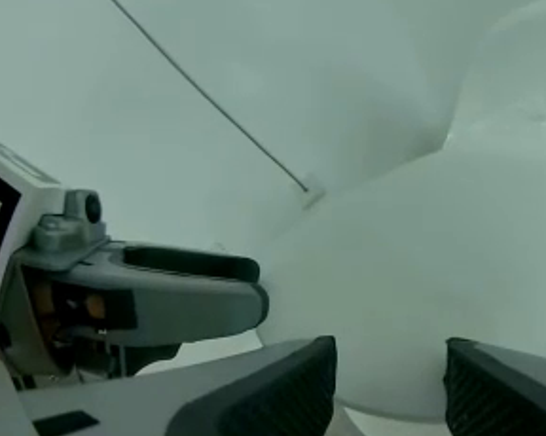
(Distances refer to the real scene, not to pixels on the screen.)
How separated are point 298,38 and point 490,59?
592 mm

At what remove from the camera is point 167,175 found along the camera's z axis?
0.813 metres

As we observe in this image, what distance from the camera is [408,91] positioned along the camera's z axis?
2.753 feet

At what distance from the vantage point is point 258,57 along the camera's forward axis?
0.760 m

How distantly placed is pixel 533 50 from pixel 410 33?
2.202ft

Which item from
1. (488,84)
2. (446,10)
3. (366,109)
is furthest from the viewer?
(366,109)

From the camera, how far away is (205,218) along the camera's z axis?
2.820ft

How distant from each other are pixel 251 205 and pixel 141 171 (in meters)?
0.313

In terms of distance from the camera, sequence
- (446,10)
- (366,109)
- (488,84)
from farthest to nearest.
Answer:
(366,109) → (446,10) → (488,84)

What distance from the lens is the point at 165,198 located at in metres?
0.828

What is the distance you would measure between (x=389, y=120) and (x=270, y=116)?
0.394 metres

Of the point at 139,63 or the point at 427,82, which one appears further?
the point at 427,82

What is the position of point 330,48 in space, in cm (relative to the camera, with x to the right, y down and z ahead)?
(14.2, -51.1, 77.3)

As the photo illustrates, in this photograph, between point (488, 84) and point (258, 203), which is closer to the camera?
point (488, 84)

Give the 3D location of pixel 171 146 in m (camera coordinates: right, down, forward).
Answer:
(-0.278, -0.183, 0.795)

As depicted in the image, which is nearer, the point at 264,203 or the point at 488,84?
the point at 488,84

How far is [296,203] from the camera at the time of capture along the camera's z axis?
2.911 feet

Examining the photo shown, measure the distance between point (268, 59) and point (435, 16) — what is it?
1.698ft

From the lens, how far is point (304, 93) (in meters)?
0.802

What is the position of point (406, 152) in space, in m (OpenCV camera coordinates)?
(0.452, -0.229, 0.898)

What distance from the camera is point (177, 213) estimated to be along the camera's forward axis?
0.843 metres

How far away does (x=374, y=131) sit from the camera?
33.89 inches

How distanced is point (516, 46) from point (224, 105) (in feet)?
2.317
